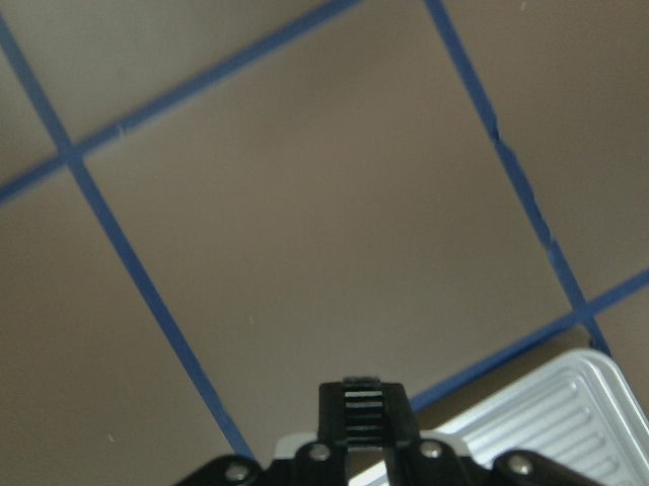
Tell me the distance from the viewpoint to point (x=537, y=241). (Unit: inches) 12 inches
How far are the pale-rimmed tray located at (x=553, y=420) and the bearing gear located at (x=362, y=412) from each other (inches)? 9 inches
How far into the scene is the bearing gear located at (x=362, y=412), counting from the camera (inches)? 6 inches
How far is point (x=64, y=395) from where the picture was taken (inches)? 12 inches
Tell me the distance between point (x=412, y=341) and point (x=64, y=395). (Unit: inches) 9 inches
